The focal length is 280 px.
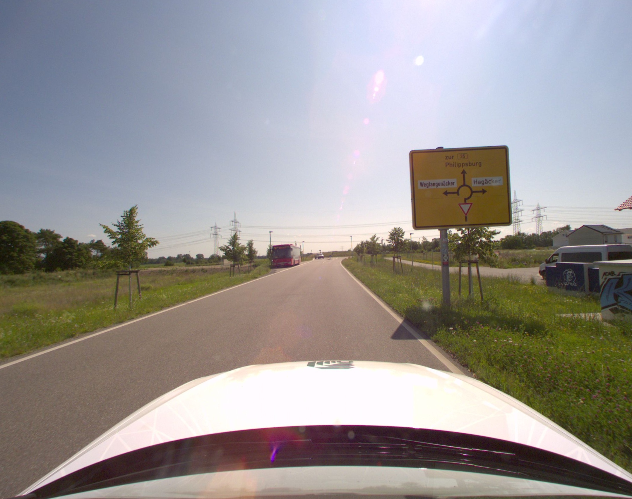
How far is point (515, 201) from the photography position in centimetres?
834

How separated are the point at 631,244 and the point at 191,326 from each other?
80.9 feet

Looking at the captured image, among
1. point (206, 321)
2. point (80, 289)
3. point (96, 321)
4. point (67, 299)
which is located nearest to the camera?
point (206, 321)

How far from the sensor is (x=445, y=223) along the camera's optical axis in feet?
28.0

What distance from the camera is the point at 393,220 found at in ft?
29.1

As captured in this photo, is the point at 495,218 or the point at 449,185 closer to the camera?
the point at 449,185

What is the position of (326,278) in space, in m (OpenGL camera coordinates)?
(0.75, -1.82, -18.16)

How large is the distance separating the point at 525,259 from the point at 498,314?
39.7 metres

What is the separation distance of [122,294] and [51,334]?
30496 millimetres

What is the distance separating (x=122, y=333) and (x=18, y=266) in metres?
87.8

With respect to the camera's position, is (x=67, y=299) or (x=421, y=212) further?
(x=67, y=299)

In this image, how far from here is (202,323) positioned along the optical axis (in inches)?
254

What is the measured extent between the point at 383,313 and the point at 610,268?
7.56m

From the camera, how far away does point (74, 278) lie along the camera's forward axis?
189ft

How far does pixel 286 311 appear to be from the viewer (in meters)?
7.48

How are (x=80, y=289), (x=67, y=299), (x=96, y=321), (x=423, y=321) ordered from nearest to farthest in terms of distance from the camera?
(x=423, y=321), (x=96, y=321), (x=67, y=299), (x=80, y=289)

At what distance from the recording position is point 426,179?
8.62m

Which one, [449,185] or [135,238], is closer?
[449,185]

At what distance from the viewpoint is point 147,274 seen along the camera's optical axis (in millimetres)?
69996

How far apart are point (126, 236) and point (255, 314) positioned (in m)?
6.92

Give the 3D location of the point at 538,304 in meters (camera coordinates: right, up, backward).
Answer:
(8.59, -2.10, -10.56)

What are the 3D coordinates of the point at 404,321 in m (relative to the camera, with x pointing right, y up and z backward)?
(2.00, -1.59, -6.28)

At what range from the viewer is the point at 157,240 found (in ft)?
38.4
